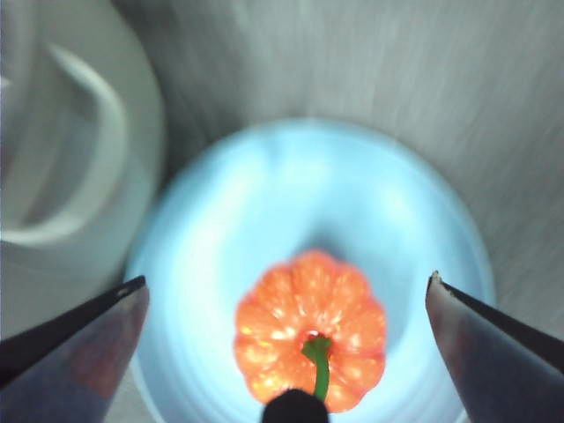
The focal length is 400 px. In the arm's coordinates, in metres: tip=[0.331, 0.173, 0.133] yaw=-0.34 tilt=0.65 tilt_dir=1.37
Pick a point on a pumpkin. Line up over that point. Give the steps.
Pumpkin: pixel (310, 330)
Where the gripper would land: (299, 298)
Gap right in the image ≈ 0.005 m
Gap up in the image ≈ -0.014 m
Image right, in the arm's axes = (cos(yaw), sin(yaw)) = (cos(-0.34), sin(-0.34)) = (0.943, -0.333)
Image up, in the arm's axes = (-sin(yaw), cos(yaw)) = (0.333, 0.943)
Move = gap right × image right + gap up × image up = 0.005 × (0.943, -0.333) + (-0.014) × (0.333, 0.943) = (0.000, -0.015) m
Goal = tip + move = (0.331, 0.173) + (0.000, -0.015) = (0.331, 0.158) m
Length of the move = √(0.000² + (-0.015)²) = 0.015 m
Lined up already (within 0.02 m)? 0.015 < 0.02, so yes
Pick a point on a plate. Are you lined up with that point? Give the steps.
Plate: pixel (291, 203)
Where the gripper would land: (299, 298)
Gap right in the image ≈ -0.009 m
Gap up in the image ≈ 0.064 m
Image right, in the arm's axes = (cos(yaw), sin(yaw)) = (cos(-0.34), sin(-0.34)) = (0.943, -0.333)
Image up, in the arm's axes = (-sin(yaw), cos(yaw)) = (0.333, 0.943)
Move = gap right × image right + gap up × image up = -0.009 × (0.943, -0.333) + 0.064 × (0.333, 0.943) = (0.013, 0.063) m
Goal = tip + move = (0.331, 0.173) + (0.013, 0.063) = (0.344, 0.236) m
Length of the move = √(0.013² + 0.063²) = 0.064 m
Lined up (within 0.02 m)? 0.064 ≥ 0.02, so no
